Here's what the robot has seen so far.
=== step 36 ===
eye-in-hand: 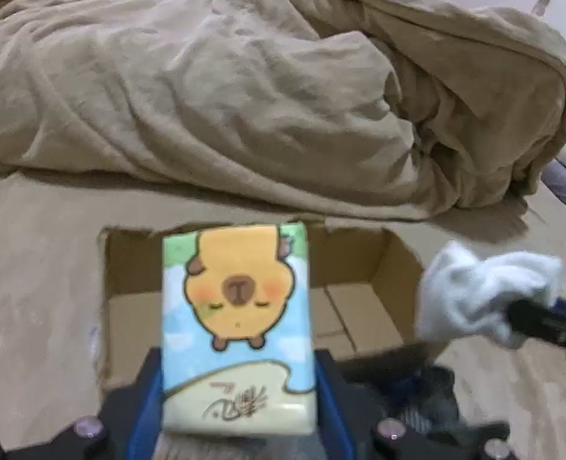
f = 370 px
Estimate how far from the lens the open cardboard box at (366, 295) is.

34.6cm

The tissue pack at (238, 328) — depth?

10.6cm

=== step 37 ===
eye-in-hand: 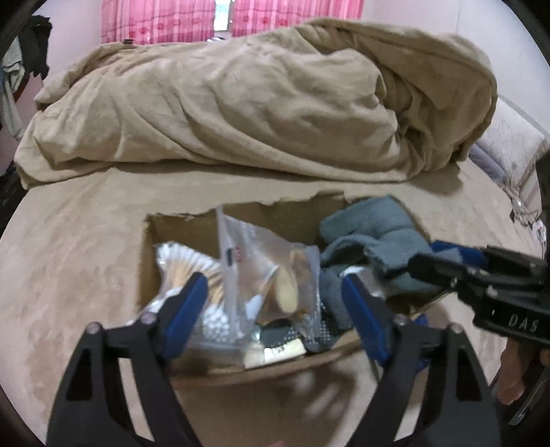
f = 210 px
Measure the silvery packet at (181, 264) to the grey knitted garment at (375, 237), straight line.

16.1cm

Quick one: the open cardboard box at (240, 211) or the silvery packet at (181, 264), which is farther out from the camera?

the open cardboard box

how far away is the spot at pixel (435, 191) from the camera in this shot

38.8cm

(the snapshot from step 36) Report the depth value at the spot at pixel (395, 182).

47.9cm

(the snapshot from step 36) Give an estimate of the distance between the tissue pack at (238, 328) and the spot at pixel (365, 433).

4.9cm

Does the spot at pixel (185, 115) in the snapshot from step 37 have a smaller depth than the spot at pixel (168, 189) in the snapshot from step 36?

yep

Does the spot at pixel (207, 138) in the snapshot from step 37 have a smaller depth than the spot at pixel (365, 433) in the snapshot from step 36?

nope

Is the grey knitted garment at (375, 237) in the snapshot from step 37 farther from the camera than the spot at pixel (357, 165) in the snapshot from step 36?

nope

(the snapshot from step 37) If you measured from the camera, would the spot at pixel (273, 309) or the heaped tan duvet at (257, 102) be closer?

the spot at pixel (273, 309)

